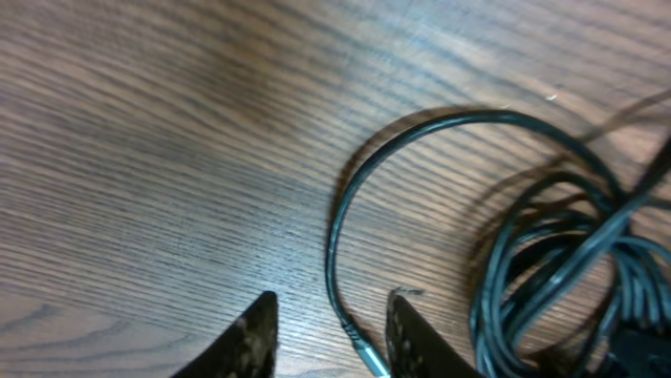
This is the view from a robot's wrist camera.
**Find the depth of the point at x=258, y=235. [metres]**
0.147

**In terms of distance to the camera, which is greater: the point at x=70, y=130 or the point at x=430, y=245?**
point at x=430, y=245

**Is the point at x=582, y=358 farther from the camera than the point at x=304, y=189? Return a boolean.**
True

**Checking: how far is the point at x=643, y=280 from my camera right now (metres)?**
0.164

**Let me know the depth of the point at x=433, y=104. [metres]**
0.133

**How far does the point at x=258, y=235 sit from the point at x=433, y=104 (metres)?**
0.090

